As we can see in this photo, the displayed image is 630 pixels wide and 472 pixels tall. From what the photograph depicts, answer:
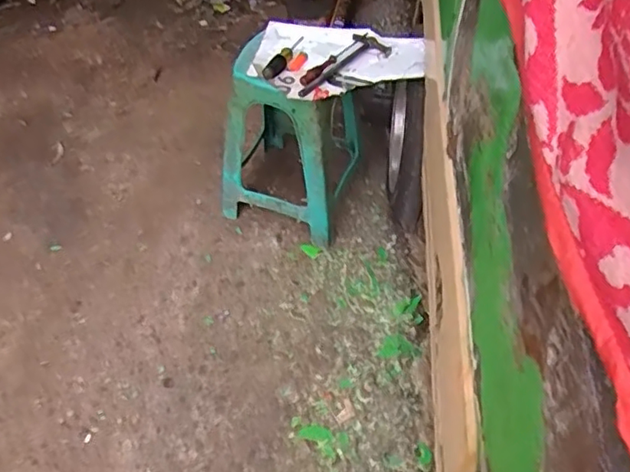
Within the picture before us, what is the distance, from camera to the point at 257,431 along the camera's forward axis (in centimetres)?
127.5

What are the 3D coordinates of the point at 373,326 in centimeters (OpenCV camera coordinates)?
(14.3, 21.9, 143.1)

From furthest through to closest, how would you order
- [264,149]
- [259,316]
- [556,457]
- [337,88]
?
[264,149] → [259,316] → [337,88] → [556,457]

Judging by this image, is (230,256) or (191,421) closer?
(191,421)

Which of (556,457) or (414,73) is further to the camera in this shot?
(414,73)

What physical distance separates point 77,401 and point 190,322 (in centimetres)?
30.6

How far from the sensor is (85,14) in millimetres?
2289

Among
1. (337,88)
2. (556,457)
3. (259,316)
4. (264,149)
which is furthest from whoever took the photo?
(264,149)

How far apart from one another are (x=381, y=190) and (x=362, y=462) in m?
0.789

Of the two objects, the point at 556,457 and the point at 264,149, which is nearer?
the point at 556,457

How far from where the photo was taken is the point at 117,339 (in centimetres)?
140.2

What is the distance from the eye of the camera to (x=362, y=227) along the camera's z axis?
5.334ft

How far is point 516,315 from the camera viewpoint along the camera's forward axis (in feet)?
1.784

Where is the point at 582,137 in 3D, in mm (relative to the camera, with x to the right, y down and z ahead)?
(198, -73, 435)

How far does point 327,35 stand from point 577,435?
3.757ft

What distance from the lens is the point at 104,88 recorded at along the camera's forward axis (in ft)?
6.928

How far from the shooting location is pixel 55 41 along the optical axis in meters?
2.210

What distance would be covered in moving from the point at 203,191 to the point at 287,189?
24.4 centimetres

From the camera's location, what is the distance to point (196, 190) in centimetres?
169.3

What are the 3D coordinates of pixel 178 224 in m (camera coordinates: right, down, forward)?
(-0.383, -0.033, 1.645)

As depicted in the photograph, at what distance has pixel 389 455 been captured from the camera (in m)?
1.236

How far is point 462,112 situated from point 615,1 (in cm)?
42.4

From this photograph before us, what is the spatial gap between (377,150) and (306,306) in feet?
1.874
